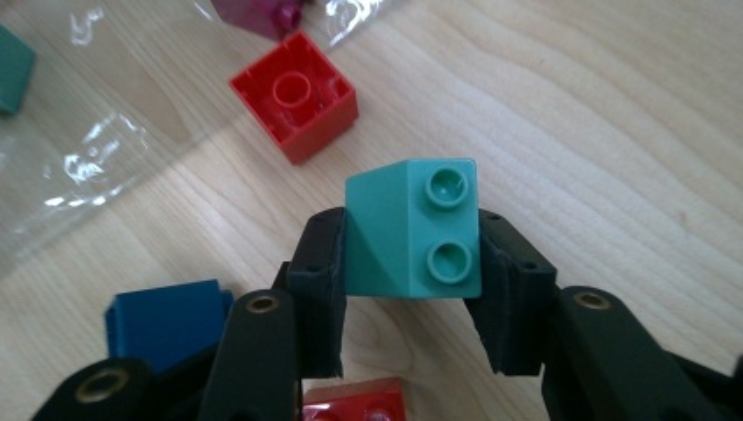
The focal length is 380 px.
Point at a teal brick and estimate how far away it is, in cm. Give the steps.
Position in the image: (412, 232)
Opposite edges: (412, 160), (412, 297)
Size in the image = 297 - 160 = 137 px
True size ~ 2.7 cm
Depth = focal length * true size / size in the image = 380 * 2.7 / 137 = 7.5 cm
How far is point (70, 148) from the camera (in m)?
0.151
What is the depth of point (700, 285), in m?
0.128
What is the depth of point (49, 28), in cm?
16.4
